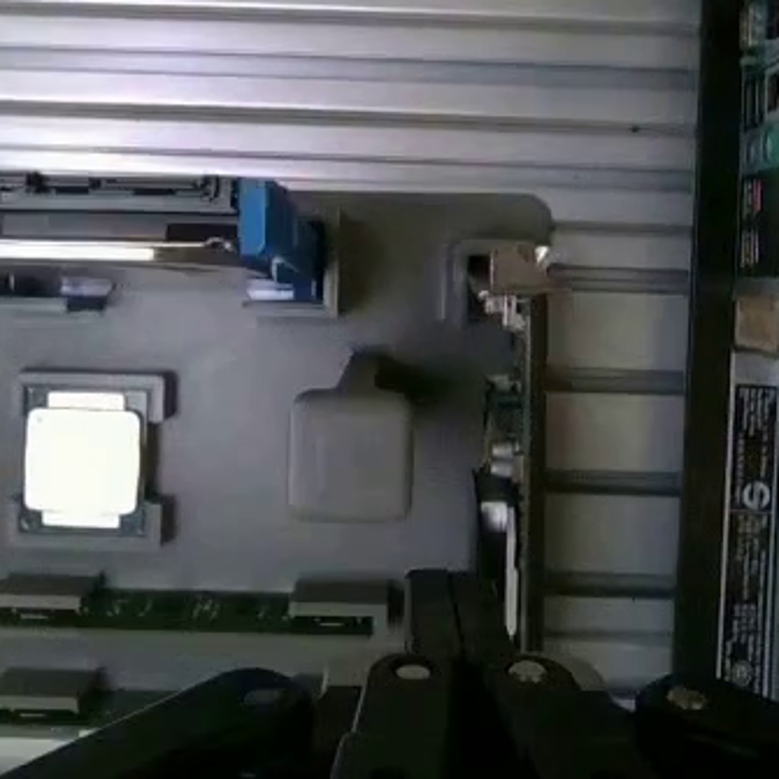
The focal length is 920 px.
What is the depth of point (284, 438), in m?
0.350
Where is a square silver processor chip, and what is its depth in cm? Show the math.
Location: (84, 452)
Opposite edges: (81, 526), (86, 396)
Apparent span = √((86 − 81)² + (526 − 396)²) = 130 px
Real span ≈ 4.8 cm
Distance = focal length × real span ÷ apparent span = 920 × 4.8 ÷ 130 = 34.0 cm
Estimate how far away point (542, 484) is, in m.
0.357
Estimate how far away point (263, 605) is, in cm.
33.9
